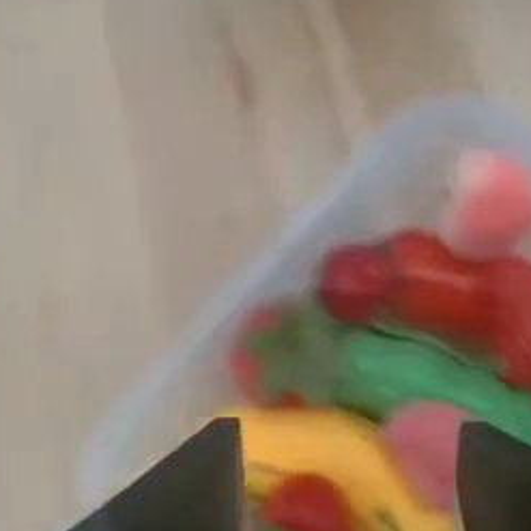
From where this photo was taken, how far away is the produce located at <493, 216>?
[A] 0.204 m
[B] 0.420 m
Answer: A
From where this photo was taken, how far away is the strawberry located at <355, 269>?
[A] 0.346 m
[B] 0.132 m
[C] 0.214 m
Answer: C
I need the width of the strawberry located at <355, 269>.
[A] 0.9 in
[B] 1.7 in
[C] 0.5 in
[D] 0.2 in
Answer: A
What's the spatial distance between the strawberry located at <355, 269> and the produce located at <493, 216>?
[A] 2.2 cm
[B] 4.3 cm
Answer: B
